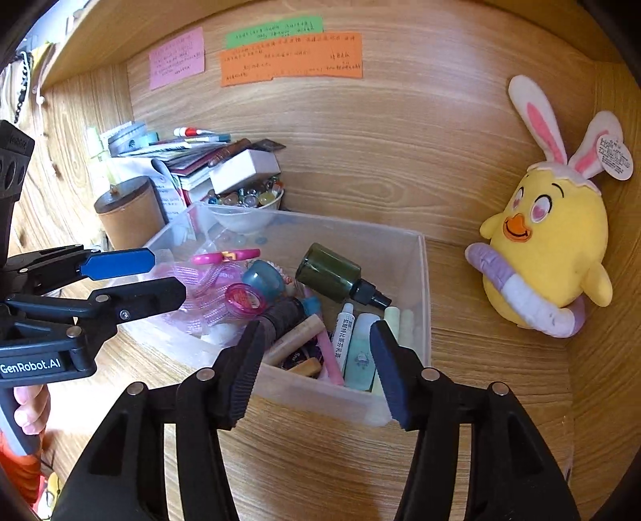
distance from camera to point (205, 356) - 14 cm
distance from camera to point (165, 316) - 15 cm
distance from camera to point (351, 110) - 26 cm
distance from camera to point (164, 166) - 25 cm
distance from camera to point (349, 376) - 18 cm
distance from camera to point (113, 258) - 13 cm
